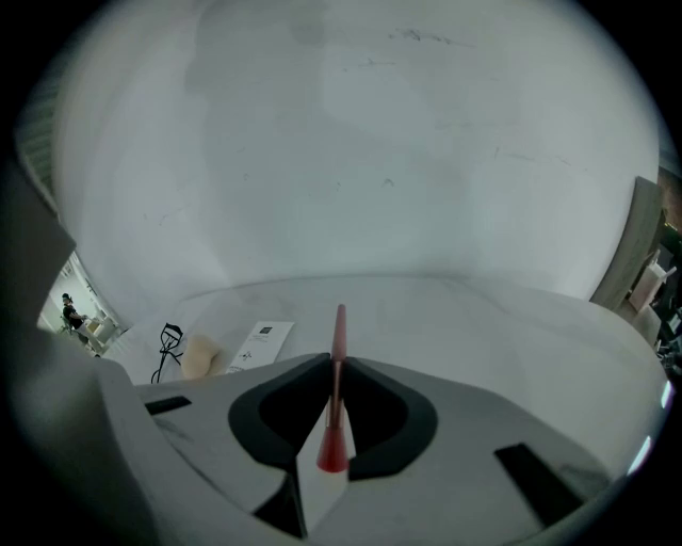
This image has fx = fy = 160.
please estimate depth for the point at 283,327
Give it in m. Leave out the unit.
0.181
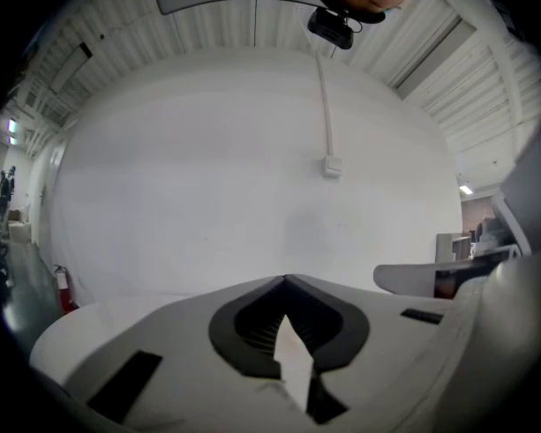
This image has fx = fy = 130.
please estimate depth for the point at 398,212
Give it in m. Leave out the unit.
0.579
